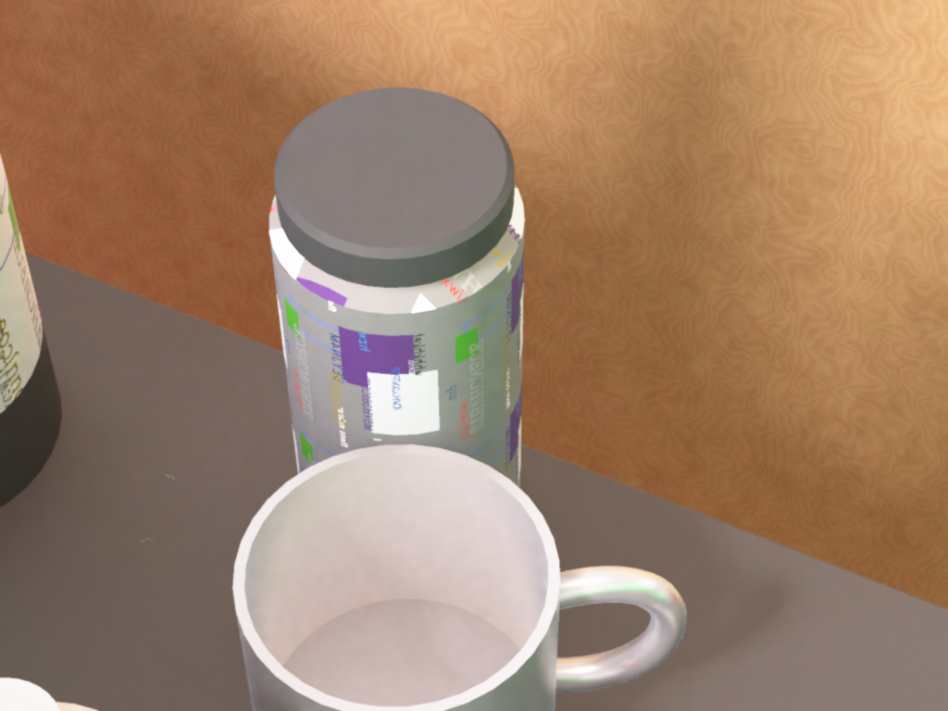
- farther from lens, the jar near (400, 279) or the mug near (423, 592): The mug.
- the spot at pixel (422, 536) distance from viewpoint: 62.4 cm.
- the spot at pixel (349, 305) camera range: 55.6 cm.
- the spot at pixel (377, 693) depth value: 62.9 cm.
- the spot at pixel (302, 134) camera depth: 56.9 cm.
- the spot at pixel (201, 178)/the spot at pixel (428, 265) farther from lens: The spot at pixel (201, 178).
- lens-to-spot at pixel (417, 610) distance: 64.8 cm.
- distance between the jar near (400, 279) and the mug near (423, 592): 13.5 cm.
